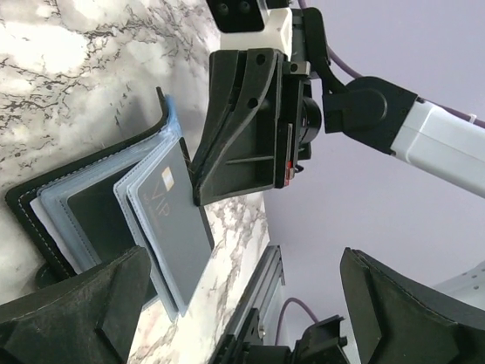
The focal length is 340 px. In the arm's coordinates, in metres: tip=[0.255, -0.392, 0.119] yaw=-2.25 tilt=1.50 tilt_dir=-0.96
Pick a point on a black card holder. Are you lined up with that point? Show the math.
Black card holder: at (18, 198)
Spot straight below the gripper: (68, 270)
Error right in the image ≈ -0.033 m
Error up in the image ≈ 0.025 m
Image right, in the arm's axes = (cos(yaw), sin(yaw)) = (cos(-2.25), sin(-2.25)) = (-0.628, -0.778)
Image up, in the arm's axes = (-sin(yaw), cos(yaw)) = (0.778, -0.628)
Move = error right * image right + error up * image up = -0.033 * (-0.628, -0.778) + 0.025 * (0.778, -0.628) = (0.040, 0.010) m
New position = tip + move = (0.255, -0.392) + (0.040, 0.010) = (0.295, -0.382) m
Length of the move = sqrt(0.040^2 + 0.010^2) = 0.041 m
Lined up (within 0.02 m)? 0.041 >= 0.02, so no
